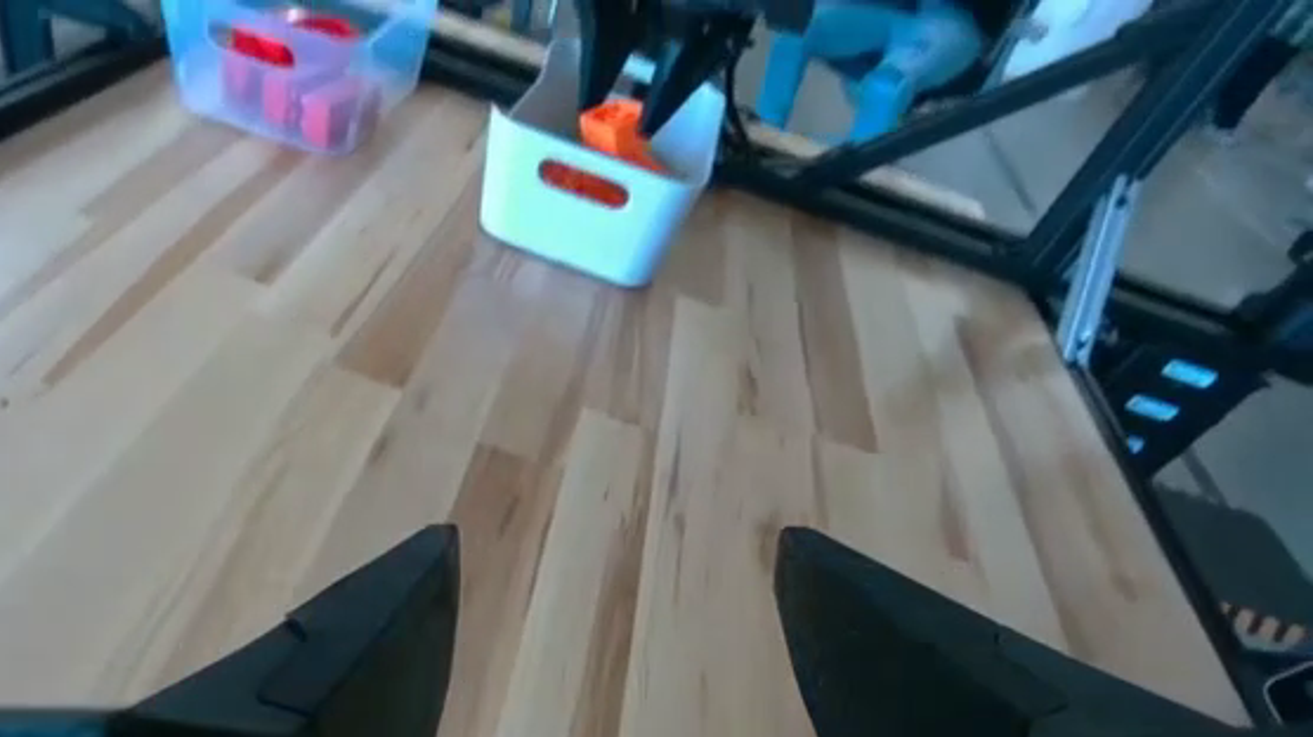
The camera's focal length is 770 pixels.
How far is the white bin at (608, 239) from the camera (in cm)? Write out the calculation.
Actual size ≈ 13.0 cm
Edges: (489, 128), (698, 195)
Apparent size = √((698 - 489)² + (195 - 128)²) = 219 px
Depth = focal length × actual size / apparent size = 770 × 13.0 / 219 = 45.7 cm
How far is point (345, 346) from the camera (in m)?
0.383
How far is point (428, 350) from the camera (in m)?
0.398
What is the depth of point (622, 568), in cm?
33.0
